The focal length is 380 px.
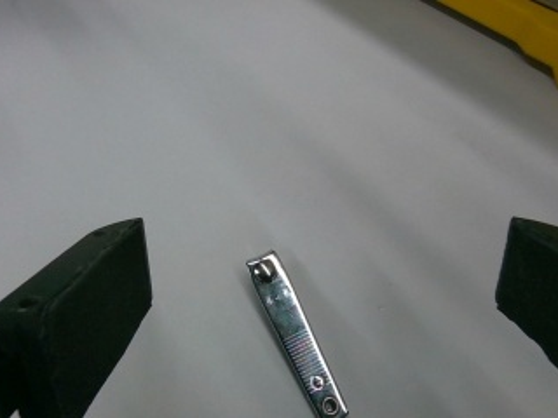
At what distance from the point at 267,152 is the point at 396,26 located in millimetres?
120

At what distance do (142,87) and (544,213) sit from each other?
20.0 cm

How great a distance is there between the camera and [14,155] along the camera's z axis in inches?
7.24

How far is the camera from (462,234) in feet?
0.472

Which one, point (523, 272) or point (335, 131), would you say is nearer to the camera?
point (523, 272)

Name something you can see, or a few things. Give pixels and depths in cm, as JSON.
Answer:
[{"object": "small silver nail clipper", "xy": [295, 343], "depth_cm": 12.3}]

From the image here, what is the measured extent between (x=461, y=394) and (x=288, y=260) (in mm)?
71

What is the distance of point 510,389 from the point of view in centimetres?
11.4

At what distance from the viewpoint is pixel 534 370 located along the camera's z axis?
116 millimetres

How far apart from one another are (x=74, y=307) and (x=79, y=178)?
0.407 ft

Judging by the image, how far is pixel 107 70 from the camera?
21.6cm

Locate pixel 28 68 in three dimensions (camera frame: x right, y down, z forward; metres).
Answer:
(-0.145, -0.081, 0.221)

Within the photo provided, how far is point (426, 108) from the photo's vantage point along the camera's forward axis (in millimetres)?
182

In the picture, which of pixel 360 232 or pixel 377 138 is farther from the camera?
pixel 377 138

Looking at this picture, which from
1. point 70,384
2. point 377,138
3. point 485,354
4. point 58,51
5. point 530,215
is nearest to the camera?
point 70,384

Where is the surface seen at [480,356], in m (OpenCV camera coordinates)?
(0.065, 0.047, 0.119)

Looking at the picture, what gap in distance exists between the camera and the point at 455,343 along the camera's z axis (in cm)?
12.2

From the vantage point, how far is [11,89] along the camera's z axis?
21.2cm
